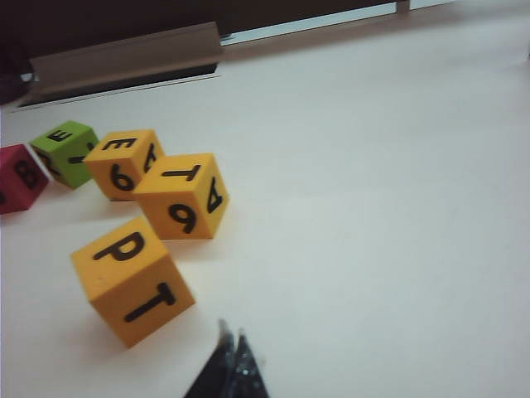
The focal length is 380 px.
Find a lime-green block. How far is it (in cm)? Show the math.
Location: (63, 147)
Edge pixels: (55, 128), (90, 178)
Size in the image = sqrt((90 - 55)**2 + (178 - 128)**2) = 61 px
Physical size ~ 6.6 cm
Depth = focal length * physical size / size in the image = 380 * 6.6 / 61 = 41.1 cm
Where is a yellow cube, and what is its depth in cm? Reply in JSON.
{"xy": [133, 283], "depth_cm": 22.0}
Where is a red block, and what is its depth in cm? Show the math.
Location: (22, 180)
Edge pixels: (24, 146), (24, 209)
Size in the image = 209 - 146 = 63 px
Physical size ~ 6.8 cm
Depth = focal length * physical size / size in the image = 380 * 6.8 / 63 = 41.0 cm
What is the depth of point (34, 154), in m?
0.501
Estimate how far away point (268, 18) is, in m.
0.671
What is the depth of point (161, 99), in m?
0.564
